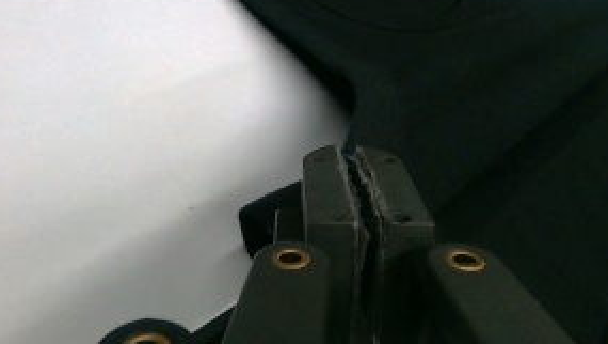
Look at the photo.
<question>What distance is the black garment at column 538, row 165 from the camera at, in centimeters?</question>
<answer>23.3</answer>
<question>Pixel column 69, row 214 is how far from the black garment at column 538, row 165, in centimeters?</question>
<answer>21.3</answer>
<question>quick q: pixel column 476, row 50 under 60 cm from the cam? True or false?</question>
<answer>True</answer>
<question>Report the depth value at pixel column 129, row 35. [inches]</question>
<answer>8.2</answer>
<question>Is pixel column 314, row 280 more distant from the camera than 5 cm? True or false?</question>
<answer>True</answer>
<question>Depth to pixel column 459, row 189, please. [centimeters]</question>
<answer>20.5</answer>
